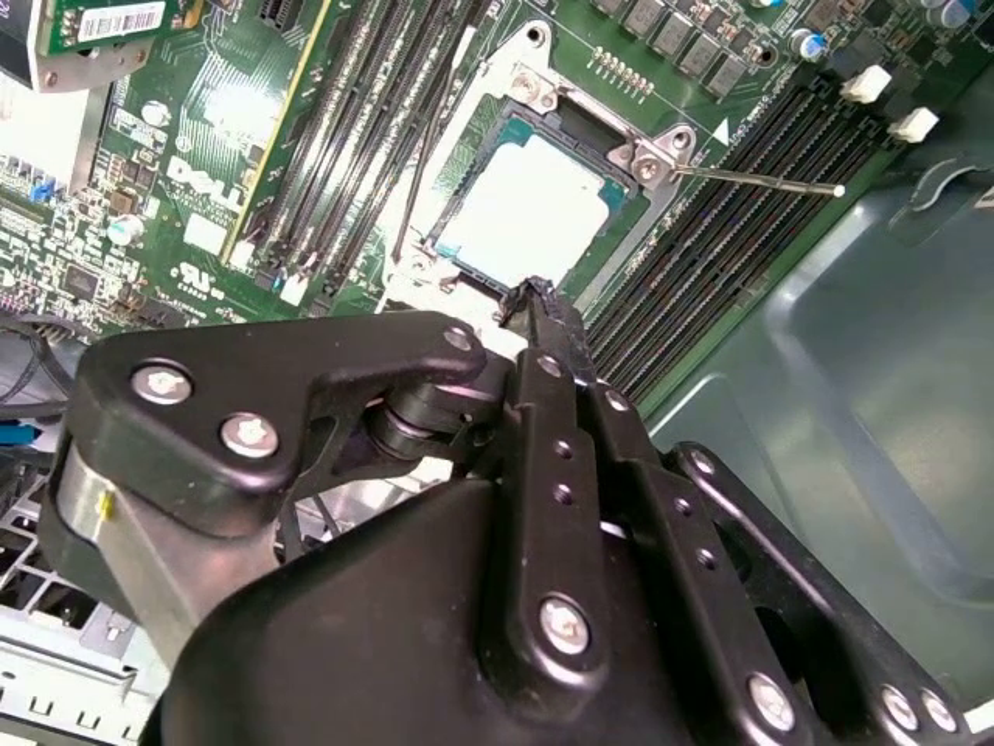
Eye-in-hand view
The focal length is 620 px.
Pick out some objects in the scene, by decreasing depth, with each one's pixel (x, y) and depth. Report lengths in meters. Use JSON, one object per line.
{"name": "black memory slot", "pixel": [679, 257], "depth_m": 0.219}
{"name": "black memory slot", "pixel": [778, 209], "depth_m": 0.207}
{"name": "green circuit motherboard", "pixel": [663, 162], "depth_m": 0.198}
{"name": "black memory slot", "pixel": [847, 162], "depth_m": 0.196}
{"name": "white plastic connector", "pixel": [918, 125], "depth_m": 0.176}
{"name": "blue capacitor", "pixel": [811, 45], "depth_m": 0.174}
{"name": "white plastic connector", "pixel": [868, 86], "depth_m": 0.169}

